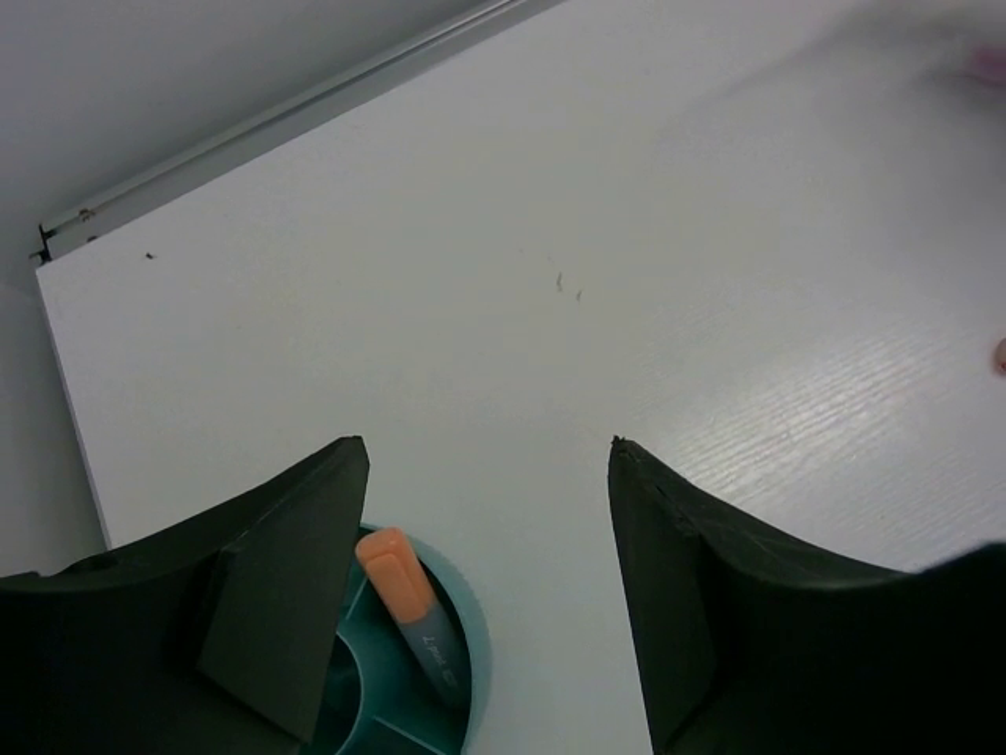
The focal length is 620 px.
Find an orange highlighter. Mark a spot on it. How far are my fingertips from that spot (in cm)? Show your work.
Where the fingertips would meet: at (480, 454), depth ≈ 14.9 cm
Orange highlighter: at (393, 567), depth ≈ 27.4 cm
Ahead = object depth − fingertip depth = 27.4 − 14.9 = 12.5 cm
Right of the fingertips ≈ -4.5 cm
Down from the fingertips ≈ 6.6 cm
Total distance = √(ahead² + right² + down²) = √(12.5² + (-4.5)² + 6.6²) = 14.8 cm
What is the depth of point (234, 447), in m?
0.416
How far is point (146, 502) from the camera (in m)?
0.412
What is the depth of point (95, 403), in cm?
43.8
